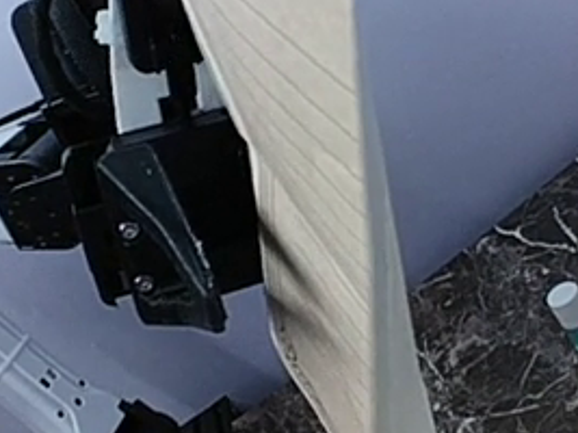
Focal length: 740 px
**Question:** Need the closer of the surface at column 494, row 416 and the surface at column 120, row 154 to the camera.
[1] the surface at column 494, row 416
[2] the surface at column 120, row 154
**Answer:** 2

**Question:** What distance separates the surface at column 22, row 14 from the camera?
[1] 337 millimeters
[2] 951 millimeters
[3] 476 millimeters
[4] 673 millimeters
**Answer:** 1

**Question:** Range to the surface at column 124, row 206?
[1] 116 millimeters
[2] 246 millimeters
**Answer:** 2

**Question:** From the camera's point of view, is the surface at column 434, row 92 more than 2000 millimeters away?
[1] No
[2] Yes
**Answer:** 1

